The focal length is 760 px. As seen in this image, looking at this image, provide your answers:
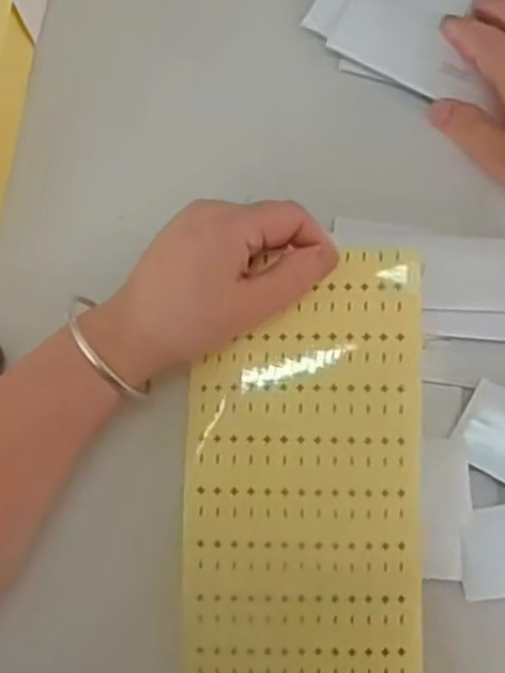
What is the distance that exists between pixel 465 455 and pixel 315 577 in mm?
104

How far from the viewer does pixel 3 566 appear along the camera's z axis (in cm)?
35.2

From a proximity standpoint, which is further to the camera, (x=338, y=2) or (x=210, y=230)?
(x=338, y=2)

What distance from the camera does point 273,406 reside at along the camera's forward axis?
1.231 ft

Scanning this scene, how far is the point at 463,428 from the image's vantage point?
415mm

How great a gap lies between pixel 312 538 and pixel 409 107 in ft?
0.842

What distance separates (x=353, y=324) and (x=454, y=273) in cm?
8.7

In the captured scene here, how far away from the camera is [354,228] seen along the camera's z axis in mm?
442

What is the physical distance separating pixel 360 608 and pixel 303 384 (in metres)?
0.110

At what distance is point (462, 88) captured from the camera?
47.0cm

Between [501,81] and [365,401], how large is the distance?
21.1 centimetres

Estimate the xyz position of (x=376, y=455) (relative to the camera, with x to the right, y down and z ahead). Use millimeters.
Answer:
(58, 57, 377)

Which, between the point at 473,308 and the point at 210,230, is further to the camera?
the point at 473,308

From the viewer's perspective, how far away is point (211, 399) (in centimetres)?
37.9

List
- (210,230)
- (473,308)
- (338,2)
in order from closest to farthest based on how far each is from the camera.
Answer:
1. (210,230)
2. (473,308)
3. (338,2)

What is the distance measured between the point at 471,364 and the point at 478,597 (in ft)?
0.393

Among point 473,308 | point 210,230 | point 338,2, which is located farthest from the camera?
point 338,2

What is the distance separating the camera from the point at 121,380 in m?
0.362

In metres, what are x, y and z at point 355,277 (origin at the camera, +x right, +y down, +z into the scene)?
(0.049, -0.029, 0.384)

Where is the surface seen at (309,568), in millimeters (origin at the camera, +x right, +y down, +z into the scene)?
(26, 111, 371)

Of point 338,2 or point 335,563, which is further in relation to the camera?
point 338,2

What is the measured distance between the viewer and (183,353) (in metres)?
0.373

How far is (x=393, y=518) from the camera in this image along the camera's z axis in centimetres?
37.7
